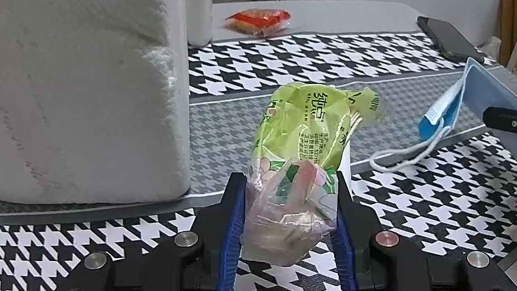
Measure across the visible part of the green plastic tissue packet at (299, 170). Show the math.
Actual size ≈ 3.2 cm
Endpoints: (251, 150), (337, 186)
Size in pixels = √((337 − 251)² + (186 − 150)²) = 93 px
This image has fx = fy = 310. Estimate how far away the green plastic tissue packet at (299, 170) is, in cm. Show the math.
Distance from the camera = focal length × actual size / size in pixels = 310 × 3.2 / 93 = 10.7 cm
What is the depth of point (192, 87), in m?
0.300
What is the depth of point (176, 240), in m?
0.076
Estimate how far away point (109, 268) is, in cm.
6.1
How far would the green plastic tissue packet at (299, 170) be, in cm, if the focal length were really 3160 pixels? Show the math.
Distance from the camera = focal length × actual size / size in pixels = 3160 × 3.2 / 93 = 108.7 cm
